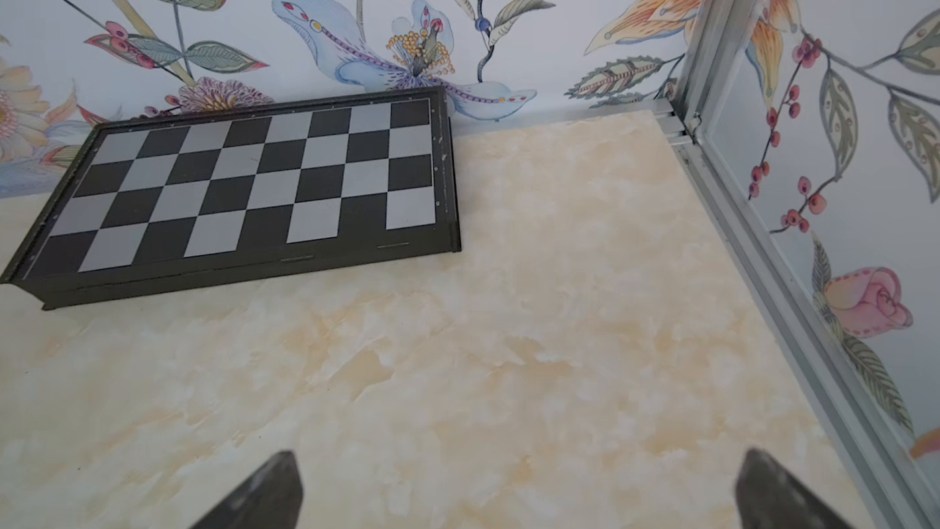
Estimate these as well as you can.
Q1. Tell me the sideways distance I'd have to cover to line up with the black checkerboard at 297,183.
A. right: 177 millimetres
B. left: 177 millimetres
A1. B

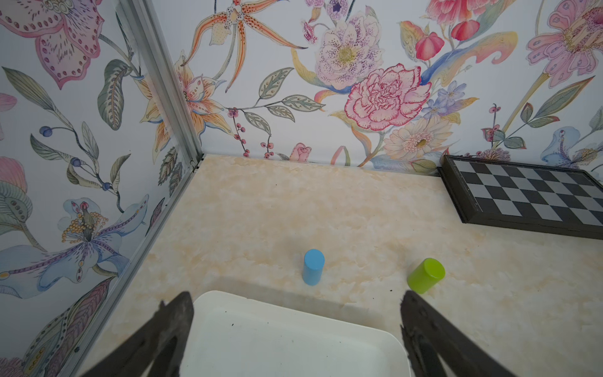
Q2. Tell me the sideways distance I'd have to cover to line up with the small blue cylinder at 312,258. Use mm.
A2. right: 20 millimetres

